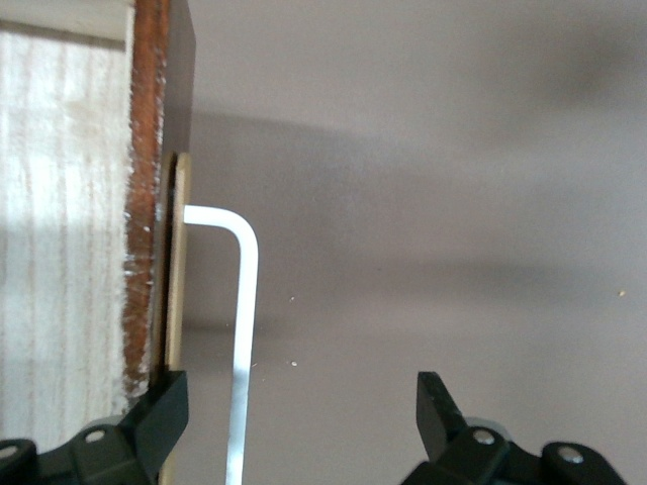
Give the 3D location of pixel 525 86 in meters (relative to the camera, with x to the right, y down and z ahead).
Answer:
(0.174, -0.141, 0.341)

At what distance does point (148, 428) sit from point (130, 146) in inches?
3.40

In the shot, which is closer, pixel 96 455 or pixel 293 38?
pixel 96 455

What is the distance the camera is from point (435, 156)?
0.332 meters

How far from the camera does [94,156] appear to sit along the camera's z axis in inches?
8.10

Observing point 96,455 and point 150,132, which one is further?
point 150,132

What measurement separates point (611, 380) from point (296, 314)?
0.319m

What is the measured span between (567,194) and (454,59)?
0.161m

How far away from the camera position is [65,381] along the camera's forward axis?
0.211m

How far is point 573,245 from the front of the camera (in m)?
0.362

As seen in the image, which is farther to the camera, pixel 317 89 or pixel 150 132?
pixel 317 89

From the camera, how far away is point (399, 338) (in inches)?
13.44

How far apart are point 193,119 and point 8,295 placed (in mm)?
167

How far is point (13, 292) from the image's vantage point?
205 mm

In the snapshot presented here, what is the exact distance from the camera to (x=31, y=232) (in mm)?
204

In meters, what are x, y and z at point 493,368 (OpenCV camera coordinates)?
(0.154, 0.112, 0.359)

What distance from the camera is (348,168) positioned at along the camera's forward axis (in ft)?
1.052
